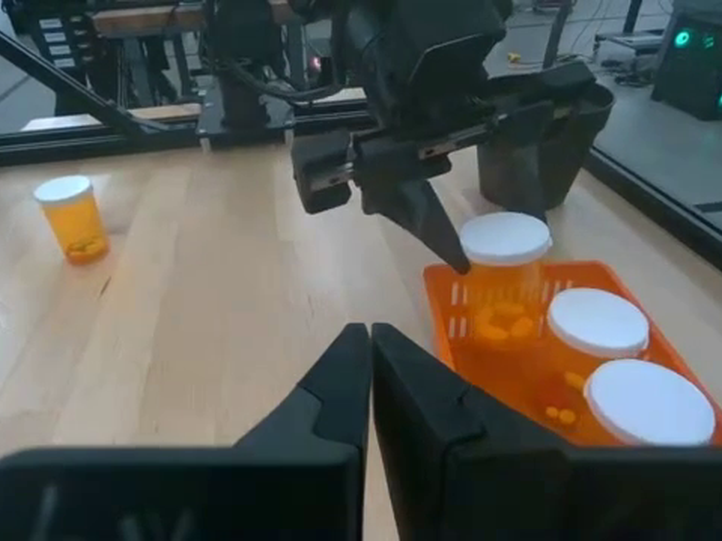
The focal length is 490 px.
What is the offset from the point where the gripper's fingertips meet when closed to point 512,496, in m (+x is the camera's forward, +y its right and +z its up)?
(-0.064, 0.011, -0.002)

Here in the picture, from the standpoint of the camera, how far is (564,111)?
0.333 metres

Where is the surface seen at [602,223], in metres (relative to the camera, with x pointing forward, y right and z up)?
(0.446, 0.213, 0.042)

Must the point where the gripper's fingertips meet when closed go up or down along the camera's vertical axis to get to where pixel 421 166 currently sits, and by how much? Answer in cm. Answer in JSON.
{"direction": "up", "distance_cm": 7.8}

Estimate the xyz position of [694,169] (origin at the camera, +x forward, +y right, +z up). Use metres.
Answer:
(2.469, 1.614, 0.494)

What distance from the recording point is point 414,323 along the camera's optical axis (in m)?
0.344

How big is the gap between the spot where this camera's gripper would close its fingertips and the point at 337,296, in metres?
0.261

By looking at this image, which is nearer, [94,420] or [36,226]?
[94,420]

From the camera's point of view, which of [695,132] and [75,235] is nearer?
[75,235]

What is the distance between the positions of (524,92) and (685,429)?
20.2 centimetres

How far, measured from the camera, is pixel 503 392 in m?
0.294

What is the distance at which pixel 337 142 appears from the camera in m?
0.281

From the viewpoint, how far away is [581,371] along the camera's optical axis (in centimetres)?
25.7

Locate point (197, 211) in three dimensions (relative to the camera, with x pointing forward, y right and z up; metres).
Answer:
(0.476, -0.163, 0.059)

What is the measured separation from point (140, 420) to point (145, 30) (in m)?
1.705

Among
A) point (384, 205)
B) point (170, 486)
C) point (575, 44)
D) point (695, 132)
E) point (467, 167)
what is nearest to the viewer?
point (170, 486)

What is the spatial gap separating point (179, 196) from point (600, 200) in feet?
1.376

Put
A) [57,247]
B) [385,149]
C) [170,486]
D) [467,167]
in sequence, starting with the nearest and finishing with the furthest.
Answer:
[170,486]
[385,149]
[57,247]
[467,167]

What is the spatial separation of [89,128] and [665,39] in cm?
356.3

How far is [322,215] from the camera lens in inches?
18.30

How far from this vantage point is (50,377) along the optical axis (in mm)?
304

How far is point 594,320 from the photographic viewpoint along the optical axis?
0.256m

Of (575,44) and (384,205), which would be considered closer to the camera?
(384,205)

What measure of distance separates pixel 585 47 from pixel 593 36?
0.337ft

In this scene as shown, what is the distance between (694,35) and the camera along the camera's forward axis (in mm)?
2930

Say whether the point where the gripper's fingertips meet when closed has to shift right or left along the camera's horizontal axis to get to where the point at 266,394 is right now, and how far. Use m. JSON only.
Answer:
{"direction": "left", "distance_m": 0.060}

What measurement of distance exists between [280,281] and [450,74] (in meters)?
0.200
